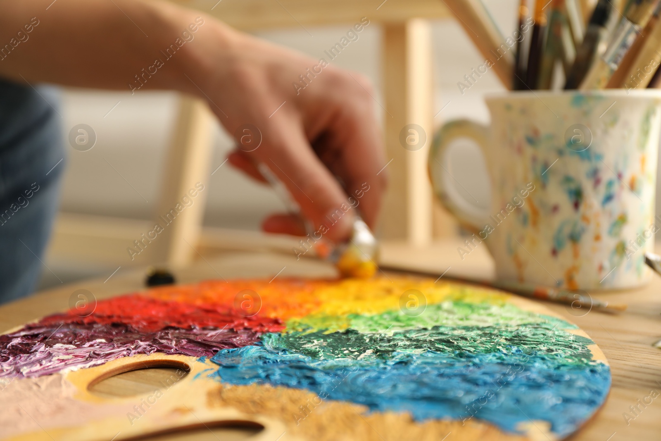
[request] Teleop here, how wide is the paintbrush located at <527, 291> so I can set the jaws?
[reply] 9 mm.
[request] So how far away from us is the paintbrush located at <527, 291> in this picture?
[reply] 671 mm.
